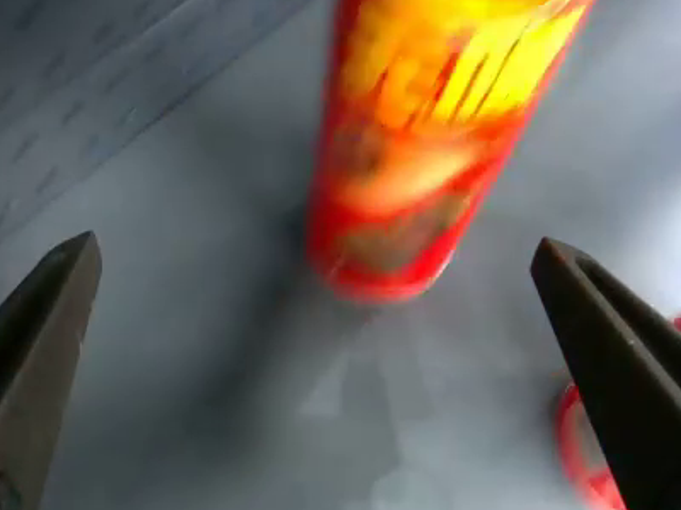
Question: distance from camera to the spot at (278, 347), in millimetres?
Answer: approx. 227 millimetres

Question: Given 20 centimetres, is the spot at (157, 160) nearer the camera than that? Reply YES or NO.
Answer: NO

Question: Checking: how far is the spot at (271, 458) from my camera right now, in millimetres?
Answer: approx. 204 millimetres

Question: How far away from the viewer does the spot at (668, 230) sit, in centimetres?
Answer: approx. 27 centimetres

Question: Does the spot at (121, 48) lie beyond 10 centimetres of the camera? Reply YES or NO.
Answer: YES

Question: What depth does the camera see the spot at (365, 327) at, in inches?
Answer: approx. 9 inches

